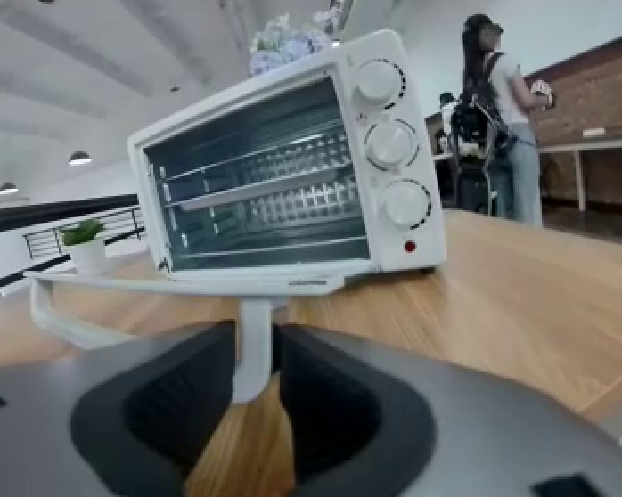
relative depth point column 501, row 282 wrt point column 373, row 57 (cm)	3.5
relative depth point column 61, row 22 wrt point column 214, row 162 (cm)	146.2
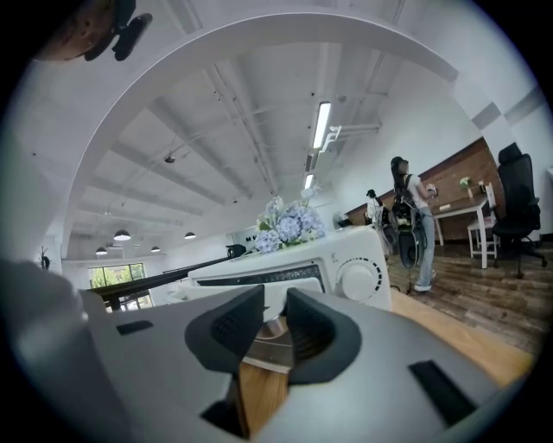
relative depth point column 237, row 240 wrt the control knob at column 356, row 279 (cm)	569.9
